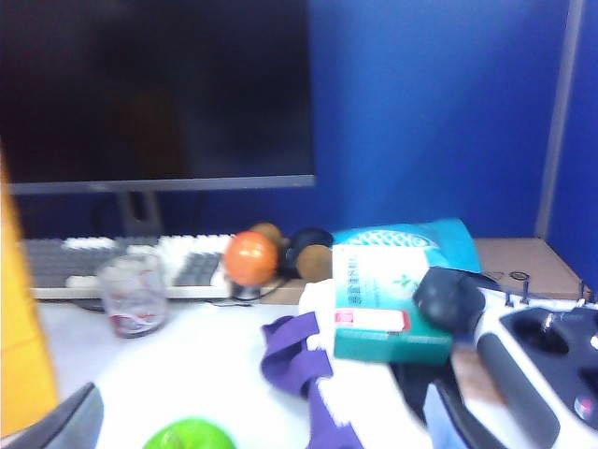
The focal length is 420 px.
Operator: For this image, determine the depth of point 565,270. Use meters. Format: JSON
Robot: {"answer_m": 0.624}
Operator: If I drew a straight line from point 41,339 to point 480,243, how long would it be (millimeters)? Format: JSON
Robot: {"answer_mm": 638}
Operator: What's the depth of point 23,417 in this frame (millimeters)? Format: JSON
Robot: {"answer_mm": 419}
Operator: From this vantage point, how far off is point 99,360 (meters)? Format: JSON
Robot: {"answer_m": 0.519}
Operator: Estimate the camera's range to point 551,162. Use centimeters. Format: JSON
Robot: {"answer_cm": 67.2}
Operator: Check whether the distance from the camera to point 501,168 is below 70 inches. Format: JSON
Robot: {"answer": true}
